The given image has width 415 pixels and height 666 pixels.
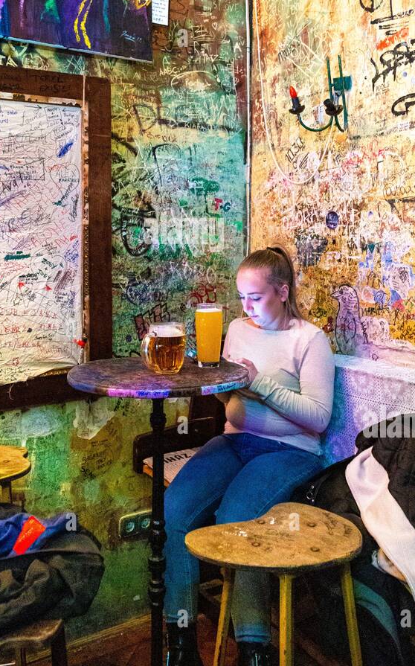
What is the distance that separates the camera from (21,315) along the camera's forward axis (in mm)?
2437

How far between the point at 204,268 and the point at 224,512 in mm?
1239

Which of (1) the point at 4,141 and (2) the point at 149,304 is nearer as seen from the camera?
(1) the point at 4,141

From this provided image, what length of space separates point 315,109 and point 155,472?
168 centimetres

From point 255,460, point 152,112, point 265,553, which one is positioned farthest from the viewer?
point 152,112

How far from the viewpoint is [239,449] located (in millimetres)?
2419

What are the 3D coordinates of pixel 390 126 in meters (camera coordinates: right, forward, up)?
(0.70, 2.35, 0.79)

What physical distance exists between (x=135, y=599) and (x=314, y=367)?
1375 mm

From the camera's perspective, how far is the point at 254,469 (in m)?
2.24

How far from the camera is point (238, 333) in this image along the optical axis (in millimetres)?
2601

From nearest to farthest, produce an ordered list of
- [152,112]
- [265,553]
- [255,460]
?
[265,553] < [255,460] < [152,112]

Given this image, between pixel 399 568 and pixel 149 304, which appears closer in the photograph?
pixel 399 568

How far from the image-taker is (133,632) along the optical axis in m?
2.83

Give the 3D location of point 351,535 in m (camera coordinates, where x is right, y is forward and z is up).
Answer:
(0.38, 1.76, -0.53)

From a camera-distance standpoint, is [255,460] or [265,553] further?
[255,460]

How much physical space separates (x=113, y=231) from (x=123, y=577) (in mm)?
1510

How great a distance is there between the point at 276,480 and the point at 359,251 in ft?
3.17

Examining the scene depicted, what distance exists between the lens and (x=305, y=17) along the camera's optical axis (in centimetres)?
268

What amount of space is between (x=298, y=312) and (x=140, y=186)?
0.89 meters

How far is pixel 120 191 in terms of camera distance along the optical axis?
2.65 metres

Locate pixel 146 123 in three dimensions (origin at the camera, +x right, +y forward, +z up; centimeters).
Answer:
(-27, 271, 93)

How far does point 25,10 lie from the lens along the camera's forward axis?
227 cm

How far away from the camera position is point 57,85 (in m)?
2.40
